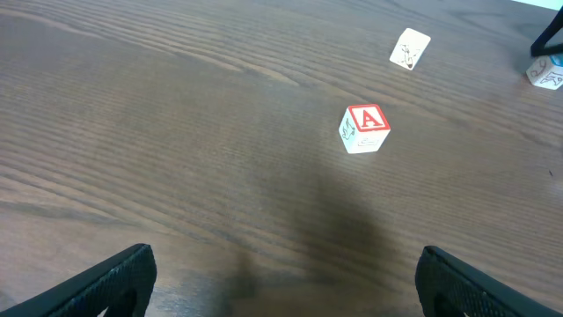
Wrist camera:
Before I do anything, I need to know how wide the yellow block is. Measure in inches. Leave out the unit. 1.2
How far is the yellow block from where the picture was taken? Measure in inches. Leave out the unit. 12.7
